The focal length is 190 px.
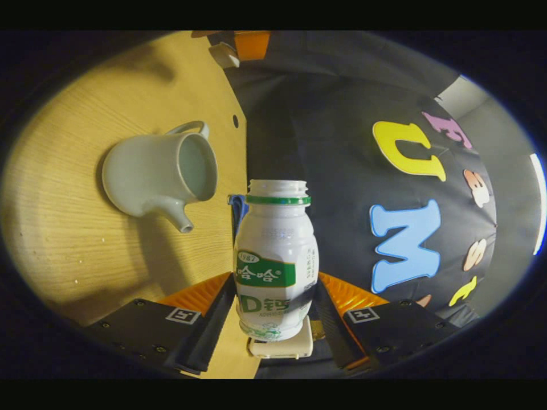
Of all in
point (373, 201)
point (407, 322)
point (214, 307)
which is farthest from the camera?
point (373, 201)

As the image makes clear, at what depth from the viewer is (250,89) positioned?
22.97 inches

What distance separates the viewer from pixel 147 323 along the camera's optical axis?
0.173 feet

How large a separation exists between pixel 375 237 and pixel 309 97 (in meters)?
0.590

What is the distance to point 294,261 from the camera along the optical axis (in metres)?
0.105

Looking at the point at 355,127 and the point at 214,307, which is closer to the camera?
the point at 214,307

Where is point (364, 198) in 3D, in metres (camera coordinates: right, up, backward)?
(0.270, 0.028, -0.513)

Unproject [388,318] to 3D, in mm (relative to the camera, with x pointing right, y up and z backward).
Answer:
(58, -61, -62)

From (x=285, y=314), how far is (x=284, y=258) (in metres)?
0.051

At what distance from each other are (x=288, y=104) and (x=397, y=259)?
0.702 meters

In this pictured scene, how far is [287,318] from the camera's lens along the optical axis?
109mm

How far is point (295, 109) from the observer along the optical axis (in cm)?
59.5

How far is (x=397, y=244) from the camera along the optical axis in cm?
47.0

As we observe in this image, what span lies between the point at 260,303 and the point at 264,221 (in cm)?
6.2

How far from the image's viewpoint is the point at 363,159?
54.1cm

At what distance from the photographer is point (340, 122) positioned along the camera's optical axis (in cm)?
56.7

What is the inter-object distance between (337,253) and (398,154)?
0.449 m

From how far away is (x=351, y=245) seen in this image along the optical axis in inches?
19.15

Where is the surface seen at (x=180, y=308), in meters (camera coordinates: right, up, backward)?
(-0.048, -0.059, -0.073)

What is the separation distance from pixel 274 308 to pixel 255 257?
0.148 ft

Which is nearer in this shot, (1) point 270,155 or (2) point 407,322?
(2) point 407,322

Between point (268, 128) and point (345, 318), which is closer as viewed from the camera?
point (345, 318)

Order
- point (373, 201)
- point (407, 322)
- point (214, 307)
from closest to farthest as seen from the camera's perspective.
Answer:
point (407, 322) < point (214, 307) < point (373, 201)
